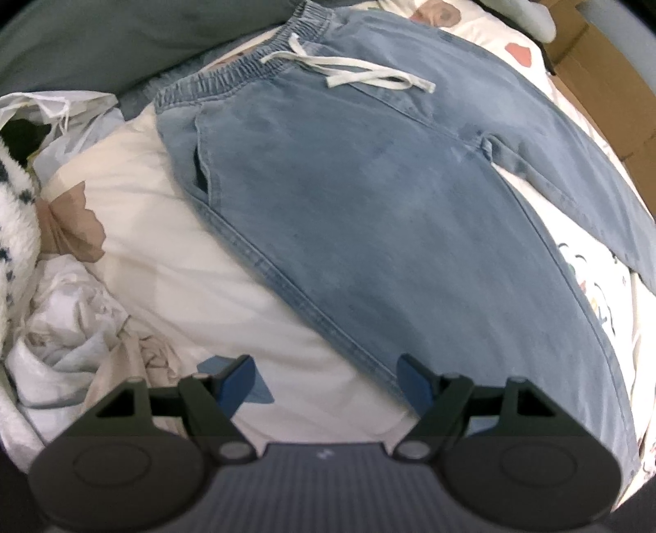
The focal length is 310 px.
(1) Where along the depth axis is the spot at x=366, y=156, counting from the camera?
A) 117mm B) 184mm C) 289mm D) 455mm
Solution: C) 289mm
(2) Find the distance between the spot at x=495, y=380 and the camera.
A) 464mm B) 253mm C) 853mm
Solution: B) 253mm
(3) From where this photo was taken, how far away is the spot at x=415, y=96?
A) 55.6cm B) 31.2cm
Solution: B) 31.2cm
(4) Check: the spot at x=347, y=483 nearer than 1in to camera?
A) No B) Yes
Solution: A) No
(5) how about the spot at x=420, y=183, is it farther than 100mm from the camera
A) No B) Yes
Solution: B) Yes
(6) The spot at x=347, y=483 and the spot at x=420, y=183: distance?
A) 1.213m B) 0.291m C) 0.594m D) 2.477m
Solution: B) 0.291m
